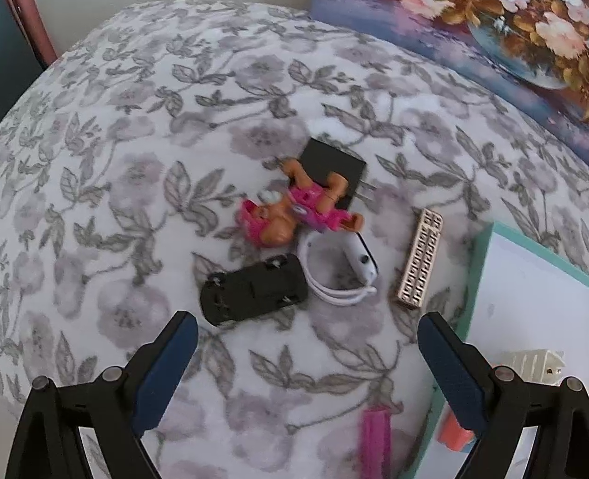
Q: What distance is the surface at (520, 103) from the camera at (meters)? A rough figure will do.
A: 0.28 meters
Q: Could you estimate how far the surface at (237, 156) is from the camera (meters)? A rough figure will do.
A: 0.25 meters
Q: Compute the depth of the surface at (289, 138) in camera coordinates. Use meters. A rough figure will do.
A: 0.25 meters
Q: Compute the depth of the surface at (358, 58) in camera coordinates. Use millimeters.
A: 306 millimeters
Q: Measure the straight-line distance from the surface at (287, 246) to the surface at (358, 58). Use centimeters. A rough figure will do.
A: 27 centimeters
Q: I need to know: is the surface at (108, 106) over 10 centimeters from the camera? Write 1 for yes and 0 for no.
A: 1
